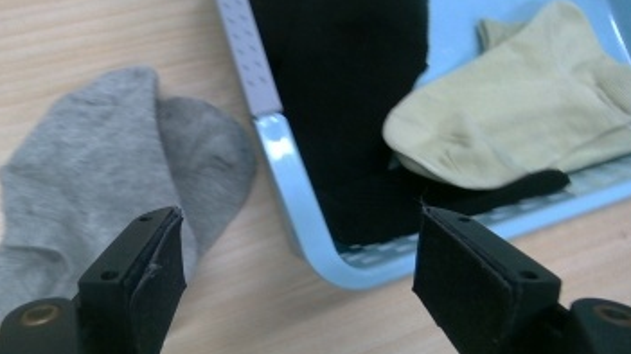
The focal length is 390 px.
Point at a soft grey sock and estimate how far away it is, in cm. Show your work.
Pixel: (106, 182)
Edge pixels: (3, 208), (252, 154)
Span in the image = sqrt((252 - 3)^2 + (208 - 154)^2) = 255 px
True span: about 12.2 cm
Distance = focal length * true span / span in the image = 390 * 12.2 / 255 = 18.7 cm
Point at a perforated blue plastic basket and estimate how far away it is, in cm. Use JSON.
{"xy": [286, 162], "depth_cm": 13.2}
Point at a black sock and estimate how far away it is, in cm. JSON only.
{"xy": [340, 108], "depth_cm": 21.3}
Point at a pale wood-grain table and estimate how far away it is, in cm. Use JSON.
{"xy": [17, 47], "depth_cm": 20.1}
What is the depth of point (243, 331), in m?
0.202
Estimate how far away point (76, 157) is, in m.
0.184
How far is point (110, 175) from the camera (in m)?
0.185
